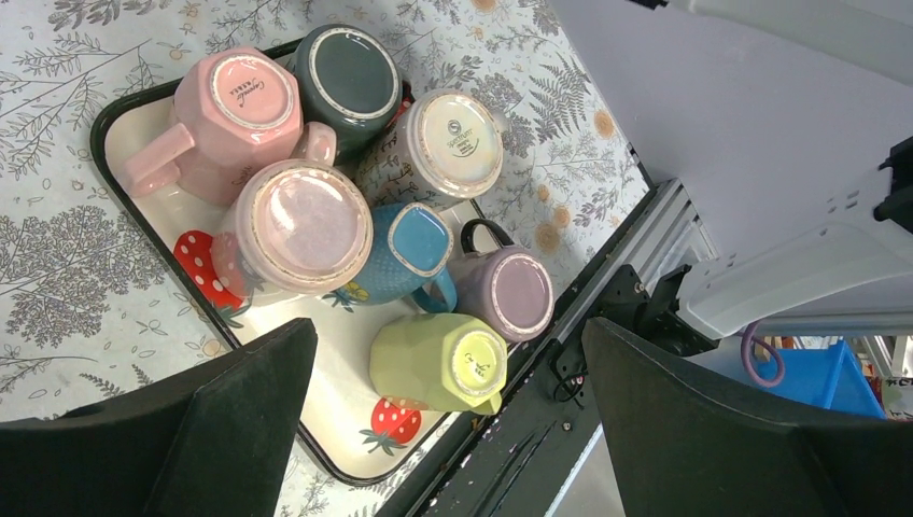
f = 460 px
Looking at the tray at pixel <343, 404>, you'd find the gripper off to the right in this shot.
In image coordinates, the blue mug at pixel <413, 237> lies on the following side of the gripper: left.
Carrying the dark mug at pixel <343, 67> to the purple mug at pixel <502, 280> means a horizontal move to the right in the frame.
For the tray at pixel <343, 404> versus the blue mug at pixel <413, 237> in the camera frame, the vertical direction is down.
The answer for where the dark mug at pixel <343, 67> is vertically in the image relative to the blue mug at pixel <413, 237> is up.
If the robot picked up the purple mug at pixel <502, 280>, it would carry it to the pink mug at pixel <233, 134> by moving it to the left in the frame.
